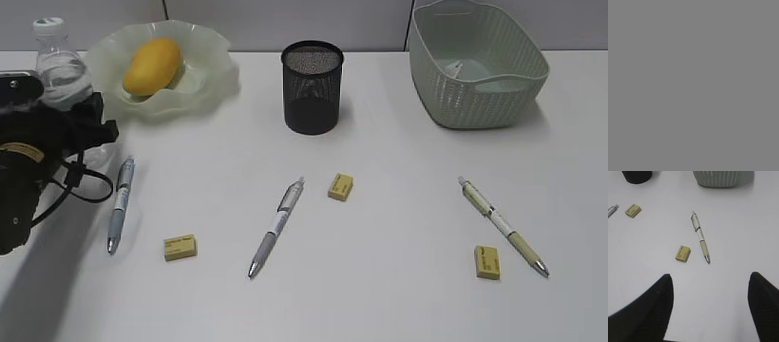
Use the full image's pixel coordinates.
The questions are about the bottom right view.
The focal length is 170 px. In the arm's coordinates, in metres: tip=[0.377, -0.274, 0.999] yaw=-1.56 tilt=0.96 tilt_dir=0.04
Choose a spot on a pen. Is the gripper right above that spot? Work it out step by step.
Pen: at (700, 237)
Spot straight below the gripper: (714, 327)
Gap right in the image ≈ -0.027 m
Gap up in the image ≈ 0.186 m
Image right, in the arm's axes = (cos(yaw), sin(yaw)) = (cos(-1.56), sin(-1.56)) = (0.011, -1.000)
Image up, in the arm's axes = (-sin(yaw), cos(yaw)) = (1.000, 0.011)
Move = gap right · image right + gap up · image up = -0.027 · (0.011, -1.000) + 0.186 · (1.000, 0.011) = (0.186, 0.029) m
Target = tip + move = (0.377, -0.274) + (0.186, 0.029) = (0.563, -0.245) m
Length of the move = √(0.186² + 0.029²) = 0.188 m
Lined up (within 0.02 m)? 0.188 ≥ 0.02, so no
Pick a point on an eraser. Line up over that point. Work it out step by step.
Eraser: at (683, 253)
Spot straight below the gripper: (714, 327)
Gap right in the image ≈ -0.062 m
Gap up in the image ≈ 0.144 m
Image right, in the arm's axes = (cos(yaw), sin(yaw)) = (cos(-1.56), sin(-1.56)) = (0.011, -1.000)
Image up, in the arm's axes = (-sin(yaw), cos(yaw)) = (1.000, 0.011)
Move = gap right · image right + gap up · image up = -0.062 · (0.011, -1.000) + 0.144 · (1.000, 0.011) = (0.143, 0.064) m
Target = tip + move = (0.377, -0.274) + (0.143, 0.064) = (0.520, -0.210) m
Length of the move = √(0.143² + 0.064²) = 0.157 m
Lined up already (within 0.02 m)? 0.157 ≥ 0.02, so no
